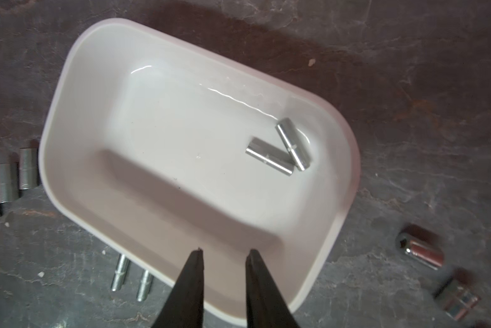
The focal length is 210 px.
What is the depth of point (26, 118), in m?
0.278
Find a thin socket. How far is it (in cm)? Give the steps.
Location: (287, 131)
Edge pixels: (281, 120), (306, 168)
Apparent size = sqrt((306 - 281)^2 + (168 - 120)^2) = 54 px
True size ≈ 4.7 cm
Depth = focal length * true size / apparent size = 210 * 4.7 / 54 = 18.3 cm
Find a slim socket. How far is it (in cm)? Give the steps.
Location: (8, 192)
Edge pixels: (6, 163), (8, 201)
Apparent size = sqrt((8 - 6)^2 + (201 - 163)^2) = 38 px
True size ≈ 4.5 cm
Depth = focal length * true size / apparent size = 210 * 4.5 / 38 = 24.9 cm
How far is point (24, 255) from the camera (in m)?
0.281
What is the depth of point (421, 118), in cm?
18.3
